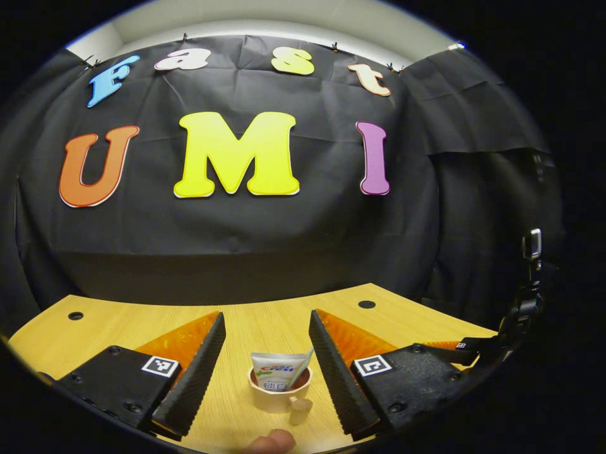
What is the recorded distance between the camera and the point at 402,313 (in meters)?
0.454

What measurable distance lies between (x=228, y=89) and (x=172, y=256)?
622mm

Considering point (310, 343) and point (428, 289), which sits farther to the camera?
point (428, 289)

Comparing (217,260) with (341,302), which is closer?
(217,260)

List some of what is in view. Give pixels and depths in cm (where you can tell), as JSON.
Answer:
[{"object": "white toothpaste tube", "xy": [276, 373]}, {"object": "toothbrush handle", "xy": [302, 370]}, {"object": "wooden desktop", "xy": [122, 327], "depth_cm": 26.2}]

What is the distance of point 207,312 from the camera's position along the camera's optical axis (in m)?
0.434

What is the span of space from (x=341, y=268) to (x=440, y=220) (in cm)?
64.1

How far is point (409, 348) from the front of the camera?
2.82 inches

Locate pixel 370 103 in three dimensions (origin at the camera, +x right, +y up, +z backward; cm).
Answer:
(32.4, 60.8, -69.3)

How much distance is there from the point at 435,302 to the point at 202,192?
45.25 inches

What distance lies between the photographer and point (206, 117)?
459 millimetres

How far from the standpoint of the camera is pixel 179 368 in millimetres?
53

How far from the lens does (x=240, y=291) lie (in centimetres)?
50.6

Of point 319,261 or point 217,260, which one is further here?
point 319,261

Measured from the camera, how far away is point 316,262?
60.8 centimetres

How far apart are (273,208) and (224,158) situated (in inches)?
8.22

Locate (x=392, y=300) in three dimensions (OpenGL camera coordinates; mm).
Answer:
(285, -249, -540)

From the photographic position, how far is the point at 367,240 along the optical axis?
68.1 centimetres
